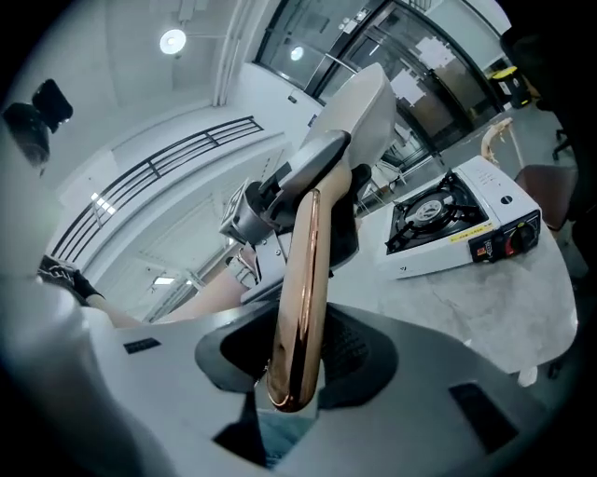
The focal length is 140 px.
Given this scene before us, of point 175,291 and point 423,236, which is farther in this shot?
point 175,291

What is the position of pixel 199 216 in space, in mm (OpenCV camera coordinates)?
(-2214, -378, 2737)

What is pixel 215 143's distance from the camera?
7.275ft

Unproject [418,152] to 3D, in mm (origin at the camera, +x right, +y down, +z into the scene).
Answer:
(2207, -1509, 1928)

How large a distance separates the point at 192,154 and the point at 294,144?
2.093 metres

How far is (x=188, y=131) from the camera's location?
2.102 metres

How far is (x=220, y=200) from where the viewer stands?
2675mm

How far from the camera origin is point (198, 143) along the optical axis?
81.14 inches

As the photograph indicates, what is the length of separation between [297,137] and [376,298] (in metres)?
3.309

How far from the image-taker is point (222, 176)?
1.989 meters

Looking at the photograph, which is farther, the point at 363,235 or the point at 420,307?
the point at 363,235

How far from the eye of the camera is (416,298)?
20.7 cm

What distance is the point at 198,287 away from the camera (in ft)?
4.792

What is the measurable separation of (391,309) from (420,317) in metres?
0.064

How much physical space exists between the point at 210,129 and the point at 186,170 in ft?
4.624

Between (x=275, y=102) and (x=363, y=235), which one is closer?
(x=363, y=235)

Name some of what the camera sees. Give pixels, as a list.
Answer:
- stove (457,224)

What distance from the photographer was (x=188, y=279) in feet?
4.771
